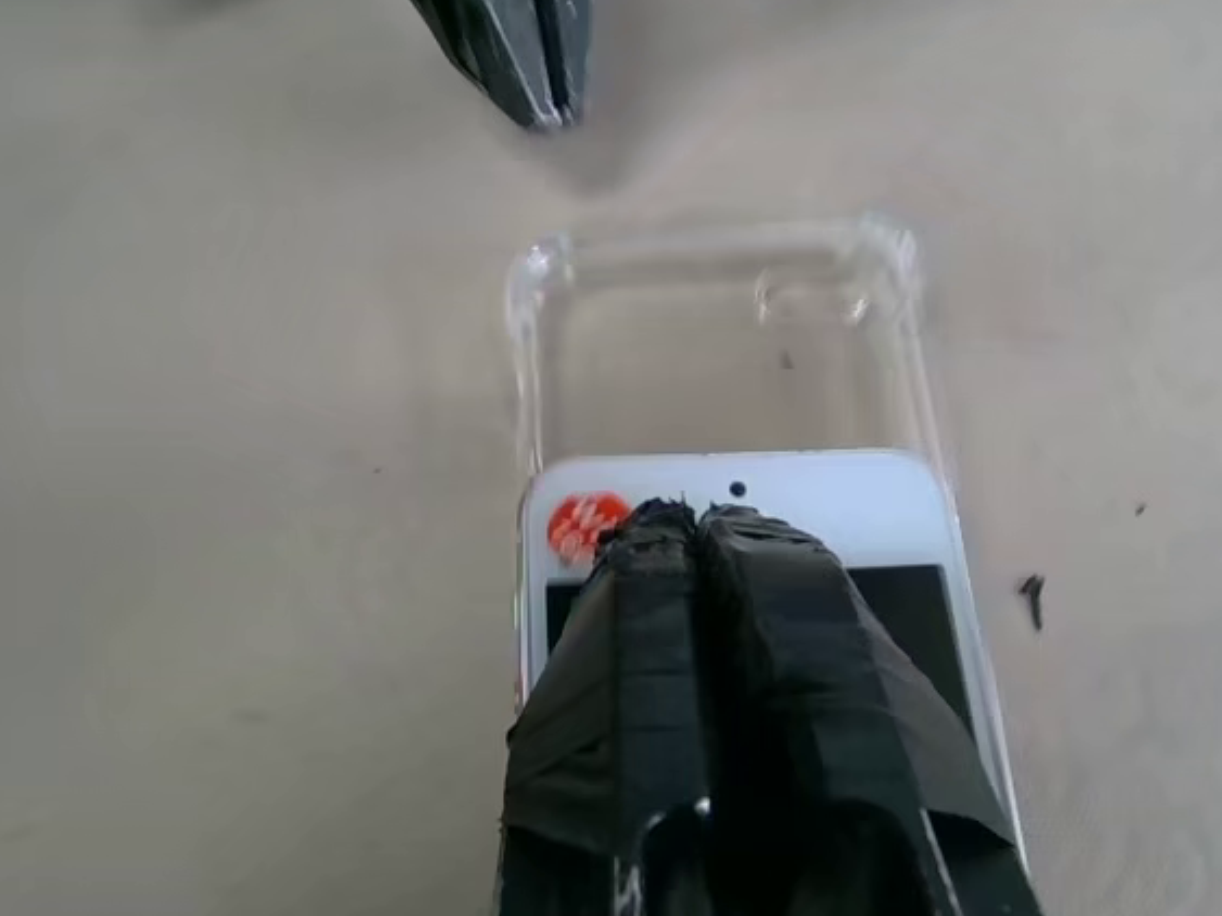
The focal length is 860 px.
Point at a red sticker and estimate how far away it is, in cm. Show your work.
Position in the image: (584, 524)
Edge pixels: (555, 555), (607, 491)
Span in the image = sqrt((607 - 555)^2 + (555 - 491)^2) = 82 px
Real span ≈ 1.0 cm
Depth = focal length * real span / span in the image = 860 * 1.0 / 82 = 10.5 cm
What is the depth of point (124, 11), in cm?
14.7
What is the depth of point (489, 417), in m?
0.124
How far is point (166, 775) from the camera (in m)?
0.109
